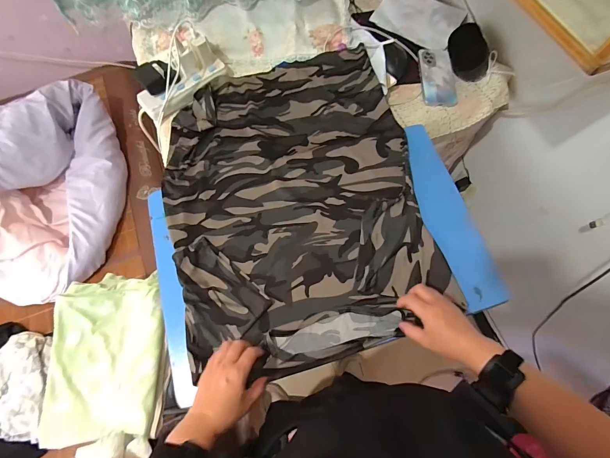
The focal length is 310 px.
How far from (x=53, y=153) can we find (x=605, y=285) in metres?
1.494

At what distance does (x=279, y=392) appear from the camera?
113.0 centimetres

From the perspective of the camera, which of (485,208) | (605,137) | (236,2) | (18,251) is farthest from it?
(485,208)

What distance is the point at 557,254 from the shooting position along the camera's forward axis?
79.6 cm

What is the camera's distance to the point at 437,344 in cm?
41.8

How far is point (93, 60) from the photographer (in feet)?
3.693

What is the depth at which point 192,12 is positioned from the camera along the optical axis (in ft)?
2.396

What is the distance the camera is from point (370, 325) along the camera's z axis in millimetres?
526

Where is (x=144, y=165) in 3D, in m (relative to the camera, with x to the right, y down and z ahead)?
(-0.545, -0.214, 1.040)

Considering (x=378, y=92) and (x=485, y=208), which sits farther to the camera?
(x=485, y=208)

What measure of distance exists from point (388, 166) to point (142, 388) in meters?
0.668

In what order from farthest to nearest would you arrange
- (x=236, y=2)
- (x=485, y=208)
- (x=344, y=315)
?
(x=485, y=208)
(x=236, y=2)
(x=344, y=315)

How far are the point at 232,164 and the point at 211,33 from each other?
1.247 feet

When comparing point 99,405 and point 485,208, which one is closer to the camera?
point 99,405

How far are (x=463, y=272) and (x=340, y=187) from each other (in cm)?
28.0

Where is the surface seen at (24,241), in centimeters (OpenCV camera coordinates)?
(-75.2, 3.4, 82.0)

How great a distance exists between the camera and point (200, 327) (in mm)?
516

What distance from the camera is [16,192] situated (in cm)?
92.0

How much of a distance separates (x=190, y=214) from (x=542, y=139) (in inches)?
33.23

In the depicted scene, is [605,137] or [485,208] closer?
[605,137]

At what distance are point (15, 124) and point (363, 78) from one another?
36.63 inches

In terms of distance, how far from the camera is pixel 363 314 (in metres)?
0.532

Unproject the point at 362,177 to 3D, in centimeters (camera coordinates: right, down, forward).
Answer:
(11.7, -10.5, 62.6)
